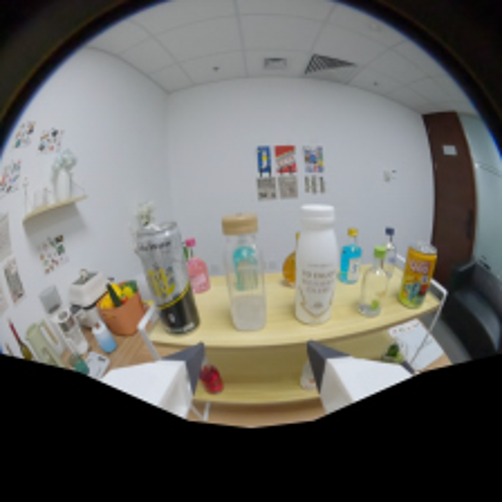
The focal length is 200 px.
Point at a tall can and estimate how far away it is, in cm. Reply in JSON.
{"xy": [166, 281], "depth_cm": 20.7}
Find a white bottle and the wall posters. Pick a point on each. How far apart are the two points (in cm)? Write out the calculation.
White bottle: at (314, 265), depth ~ 21.0 cm
Wall posters: at (290, 171), depth ~ 185.0 cm
Gap in the image plane ~ 90.1 cm
Depth gap = 185.0 - 21.0 = 164.0 cm
Straight-line distance = sqrt(gap in the image plane**2 + depth gap**2) = sqrt(90.1**2 + 164.0**2) = 187.1 cm
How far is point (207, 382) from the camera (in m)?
0.281
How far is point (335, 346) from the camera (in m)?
0.384
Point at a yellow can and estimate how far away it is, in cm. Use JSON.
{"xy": [415, 276], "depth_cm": 20.4}
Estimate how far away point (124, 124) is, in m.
0.977
